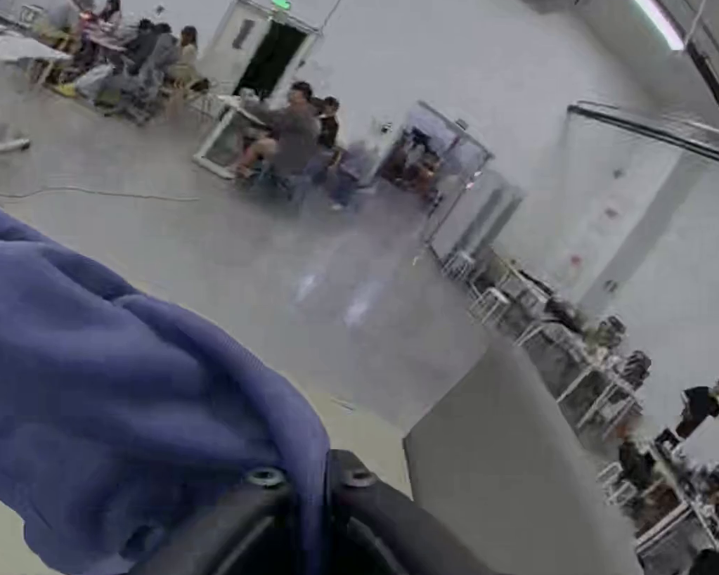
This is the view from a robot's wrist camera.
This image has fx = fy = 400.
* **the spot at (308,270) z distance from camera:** 3.4 m.
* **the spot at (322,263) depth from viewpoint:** 3.7 m.
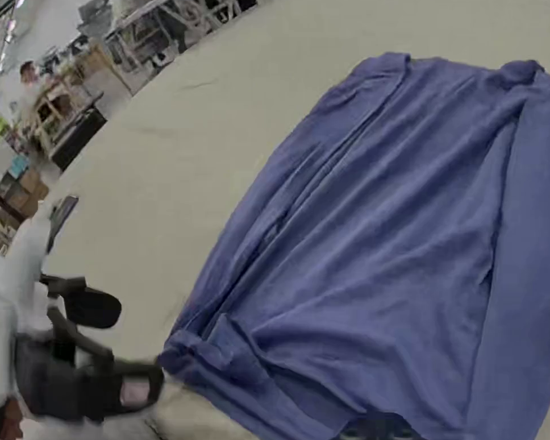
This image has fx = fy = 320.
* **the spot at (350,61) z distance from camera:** 0.5 m.
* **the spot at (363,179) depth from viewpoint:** 0.3 m.
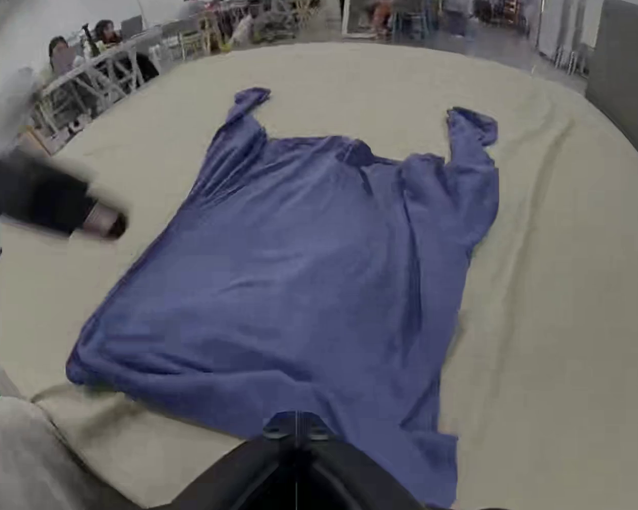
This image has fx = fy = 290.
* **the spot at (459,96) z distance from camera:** 0.6 m.
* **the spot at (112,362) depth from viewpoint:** 0.2 m.
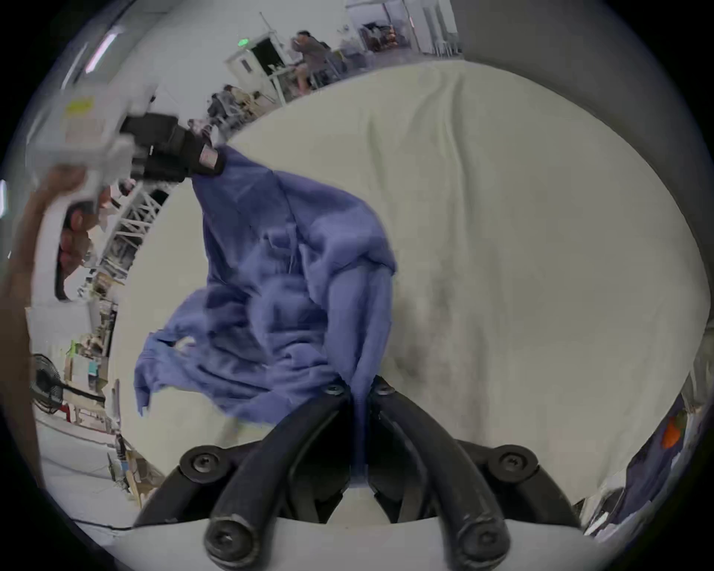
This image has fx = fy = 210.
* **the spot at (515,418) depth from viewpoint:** 0.1 m.
